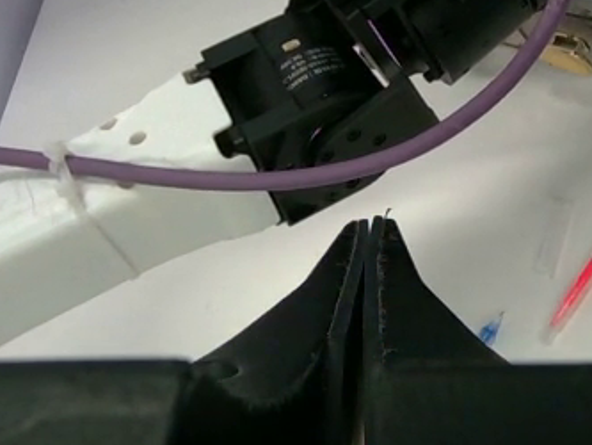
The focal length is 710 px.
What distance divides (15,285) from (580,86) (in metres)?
0.335

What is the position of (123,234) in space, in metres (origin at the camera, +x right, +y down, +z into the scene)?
(-0.065, 0.004, 0.283)

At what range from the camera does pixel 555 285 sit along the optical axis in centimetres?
39.4

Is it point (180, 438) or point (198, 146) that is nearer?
point (180, 438)

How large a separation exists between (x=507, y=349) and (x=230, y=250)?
25.0 centimetres

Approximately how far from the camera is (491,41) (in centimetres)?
27.6

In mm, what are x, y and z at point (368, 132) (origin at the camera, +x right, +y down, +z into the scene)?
(28, -35, 270)

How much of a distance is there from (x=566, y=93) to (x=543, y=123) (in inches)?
0.97

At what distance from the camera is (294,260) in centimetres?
52.9

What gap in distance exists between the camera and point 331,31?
28.1 centimetres

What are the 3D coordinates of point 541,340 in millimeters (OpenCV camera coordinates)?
(138, 67, 390)

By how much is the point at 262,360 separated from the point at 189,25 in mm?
688

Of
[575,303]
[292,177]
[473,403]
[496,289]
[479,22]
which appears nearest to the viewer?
[473,403]

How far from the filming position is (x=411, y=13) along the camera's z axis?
263 mm

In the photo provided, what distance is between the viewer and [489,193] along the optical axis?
1.447 feet

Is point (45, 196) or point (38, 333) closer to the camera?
point (45, 196)

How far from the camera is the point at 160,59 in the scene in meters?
0.734

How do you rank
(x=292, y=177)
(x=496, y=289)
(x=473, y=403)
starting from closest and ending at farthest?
(x=473, y=403) → (x=292, y=177) → (x=496, y=289)

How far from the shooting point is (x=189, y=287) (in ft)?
1.934

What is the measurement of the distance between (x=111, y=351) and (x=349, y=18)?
441 mm

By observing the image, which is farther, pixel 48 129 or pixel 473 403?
pixel 48 129

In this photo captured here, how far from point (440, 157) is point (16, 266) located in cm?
28.8

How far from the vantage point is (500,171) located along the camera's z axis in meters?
0.441
